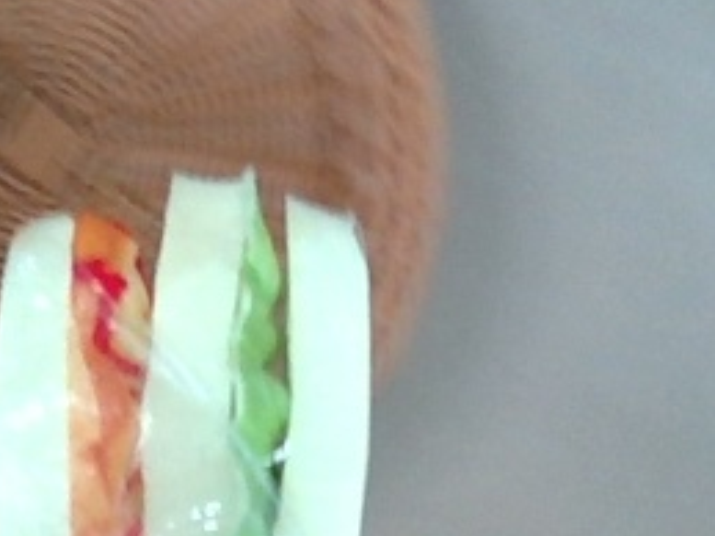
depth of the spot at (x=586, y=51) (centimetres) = 39.2
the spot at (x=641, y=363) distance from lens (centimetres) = 41.0
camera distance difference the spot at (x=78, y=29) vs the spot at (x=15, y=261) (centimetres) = 26.5
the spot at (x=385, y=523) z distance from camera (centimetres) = 43.2
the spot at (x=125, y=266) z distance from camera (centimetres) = 13.0
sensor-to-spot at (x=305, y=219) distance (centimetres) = 13.7
